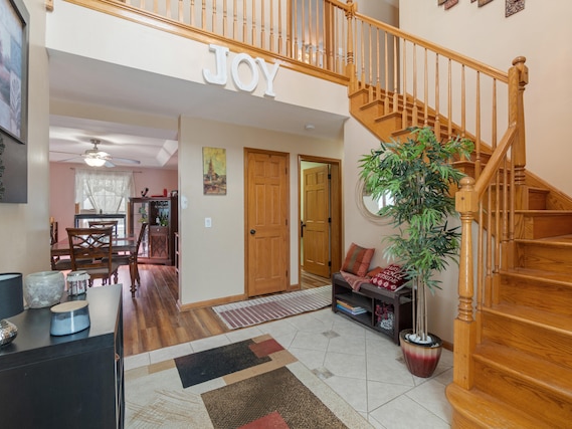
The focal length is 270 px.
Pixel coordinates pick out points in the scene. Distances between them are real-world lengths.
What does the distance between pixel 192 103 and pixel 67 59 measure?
1087 millimetres

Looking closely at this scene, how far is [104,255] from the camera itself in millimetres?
3661

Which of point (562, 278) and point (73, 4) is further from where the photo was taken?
point (73, 4)

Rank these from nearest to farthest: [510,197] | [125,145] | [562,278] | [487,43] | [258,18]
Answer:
1. [562,278]
2. [510,197]
3. [487,43]
4. [258,18]
5. [125,145]

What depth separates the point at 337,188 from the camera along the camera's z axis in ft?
15.6

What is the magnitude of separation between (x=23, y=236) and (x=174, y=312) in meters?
2.16

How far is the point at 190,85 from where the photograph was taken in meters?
2.50

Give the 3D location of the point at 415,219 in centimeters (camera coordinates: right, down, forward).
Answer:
(88, 3, 180)

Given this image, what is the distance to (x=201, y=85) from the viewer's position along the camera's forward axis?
8.16 ft

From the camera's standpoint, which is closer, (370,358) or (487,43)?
(370,358)

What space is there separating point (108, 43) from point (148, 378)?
8.22ft

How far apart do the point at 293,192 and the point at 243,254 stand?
1196mm

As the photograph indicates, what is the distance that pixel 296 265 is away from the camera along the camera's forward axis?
4.25m

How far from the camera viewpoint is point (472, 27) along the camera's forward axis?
317 cm

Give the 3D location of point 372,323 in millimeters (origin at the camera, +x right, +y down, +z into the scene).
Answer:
(868, 1082, 2684)

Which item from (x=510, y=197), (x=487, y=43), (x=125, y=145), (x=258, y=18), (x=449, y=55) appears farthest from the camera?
(x=125, y=145)

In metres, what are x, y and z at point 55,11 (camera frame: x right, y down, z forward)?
(-1.59, -1.41, 1.97)

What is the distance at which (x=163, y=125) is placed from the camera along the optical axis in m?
3.51

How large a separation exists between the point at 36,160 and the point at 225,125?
224cm

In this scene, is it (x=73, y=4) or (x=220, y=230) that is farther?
(x=220, y=230)

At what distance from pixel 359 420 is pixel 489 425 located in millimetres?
663

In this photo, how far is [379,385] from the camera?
1.89 meters

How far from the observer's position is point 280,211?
4117 millimetres
